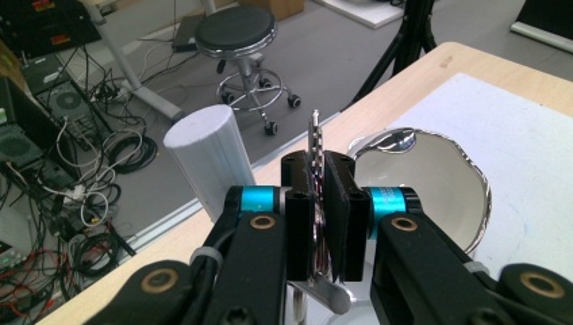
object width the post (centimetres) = 1.8
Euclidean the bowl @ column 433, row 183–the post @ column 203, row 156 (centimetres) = 27.0
